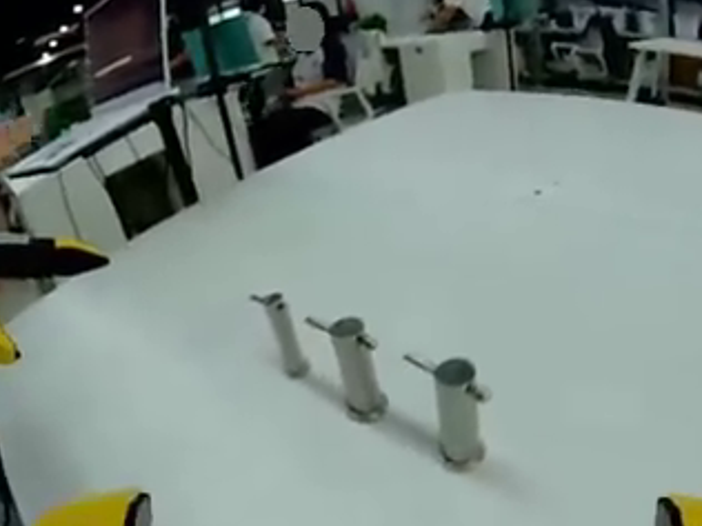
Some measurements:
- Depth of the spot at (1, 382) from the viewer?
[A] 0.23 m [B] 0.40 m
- B
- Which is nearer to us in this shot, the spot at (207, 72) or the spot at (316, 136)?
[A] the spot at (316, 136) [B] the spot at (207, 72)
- B
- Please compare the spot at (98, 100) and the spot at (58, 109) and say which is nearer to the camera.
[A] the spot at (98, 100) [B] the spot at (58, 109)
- A
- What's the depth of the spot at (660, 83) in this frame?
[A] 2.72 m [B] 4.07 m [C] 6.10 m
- B
